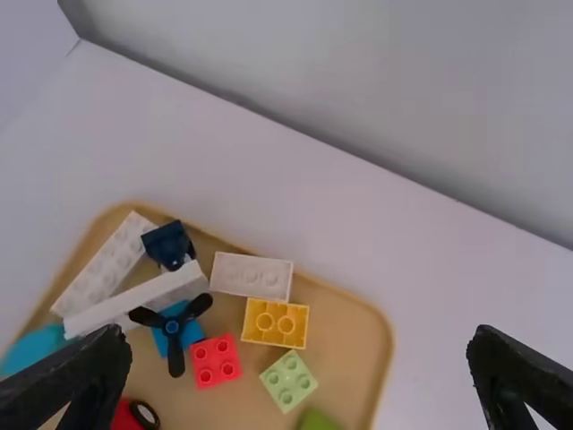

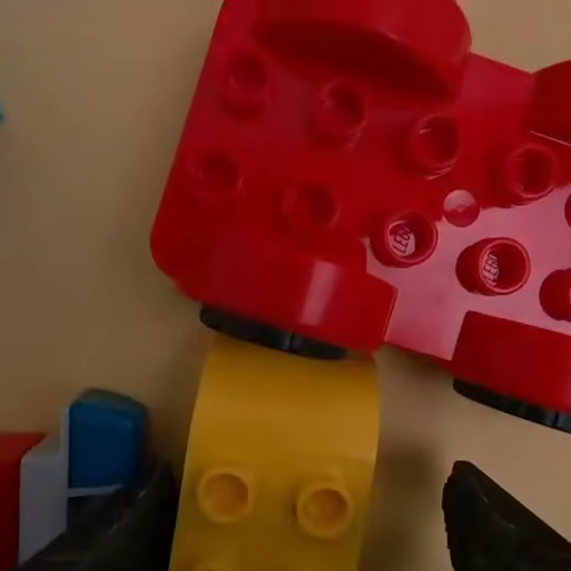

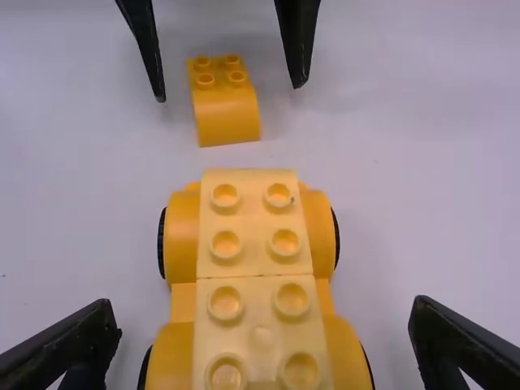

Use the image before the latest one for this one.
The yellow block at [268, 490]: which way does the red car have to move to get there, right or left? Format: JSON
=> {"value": "left"}
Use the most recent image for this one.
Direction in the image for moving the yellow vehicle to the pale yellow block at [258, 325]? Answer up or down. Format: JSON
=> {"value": "down"}
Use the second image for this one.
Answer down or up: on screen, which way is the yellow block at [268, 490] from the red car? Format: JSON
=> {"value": "down"}
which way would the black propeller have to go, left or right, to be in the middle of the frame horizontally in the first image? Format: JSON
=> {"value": "right"}
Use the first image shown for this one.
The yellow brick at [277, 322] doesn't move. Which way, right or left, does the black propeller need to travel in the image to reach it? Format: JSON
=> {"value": "right"}
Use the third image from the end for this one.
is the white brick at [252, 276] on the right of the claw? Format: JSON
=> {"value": false}
